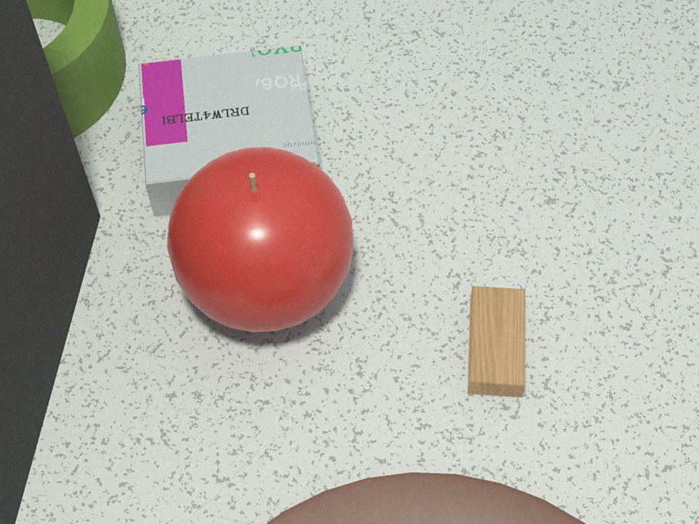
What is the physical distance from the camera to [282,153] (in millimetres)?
491

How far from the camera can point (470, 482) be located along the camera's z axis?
1.530 feet

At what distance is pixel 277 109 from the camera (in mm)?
552

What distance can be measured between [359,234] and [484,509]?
0.488 ft

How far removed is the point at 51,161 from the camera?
1.564 feet

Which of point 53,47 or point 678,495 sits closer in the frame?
point 678,495

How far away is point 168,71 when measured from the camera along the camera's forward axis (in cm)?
56.6

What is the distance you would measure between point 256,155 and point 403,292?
97 mm

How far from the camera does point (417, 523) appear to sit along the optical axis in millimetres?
461

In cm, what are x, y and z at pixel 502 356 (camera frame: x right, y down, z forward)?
(6.6, 4.1, 49.9)

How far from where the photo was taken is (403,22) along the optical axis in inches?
24.35

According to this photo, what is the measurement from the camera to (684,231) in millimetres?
546

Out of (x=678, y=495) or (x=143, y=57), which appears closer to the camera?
(x=678, y=495)

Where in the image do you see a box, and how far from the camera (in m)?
(220, 113), 0.551 m

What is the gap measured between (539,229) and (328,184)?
0.117 meters

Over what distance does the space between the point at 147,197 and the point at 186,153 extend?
3.6 centimetres

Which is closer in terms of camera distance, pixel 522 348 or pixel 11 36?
pixel 11 36

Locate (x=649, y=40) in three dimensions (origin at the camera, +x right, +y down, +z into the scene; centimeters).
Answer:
(15.8, -11.7, 61.0)
